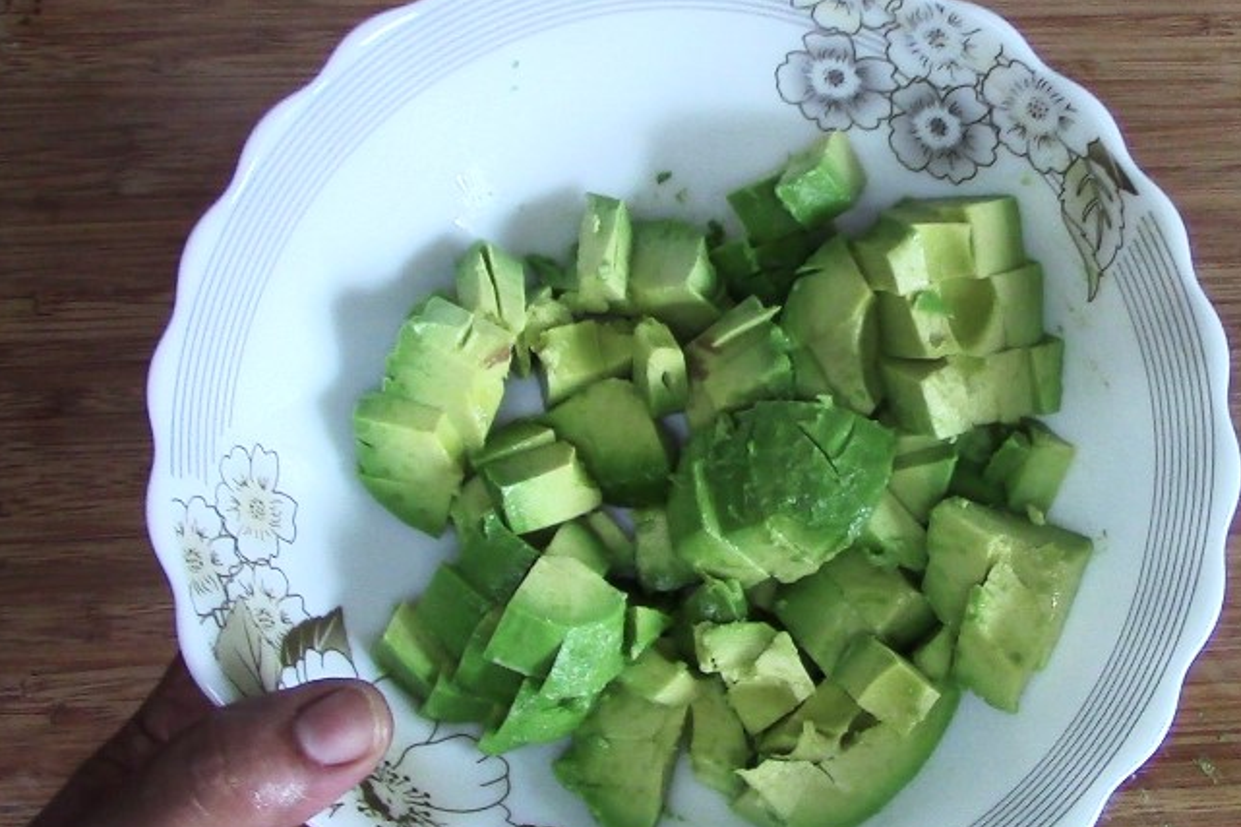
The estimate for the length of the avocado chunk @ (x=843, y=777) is 4.3 cm.
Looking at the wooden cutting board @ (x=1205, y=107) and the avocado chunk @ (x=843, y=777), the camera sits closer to the avocado chunk.
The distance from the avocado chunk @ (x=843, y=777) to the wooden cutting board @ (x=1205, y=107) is 16.1 cm.
